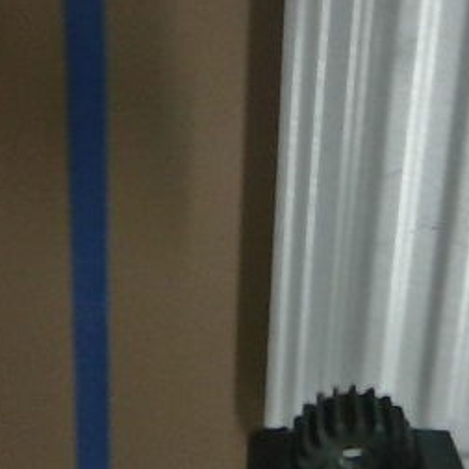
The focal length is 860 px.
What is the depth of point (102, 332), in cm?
24.1
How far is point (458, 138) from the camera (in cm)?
22.0
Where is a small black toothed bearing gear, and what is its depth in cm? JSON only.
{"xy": [351, 438], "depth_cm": 14.5}
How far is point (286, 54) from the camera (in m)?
0.209
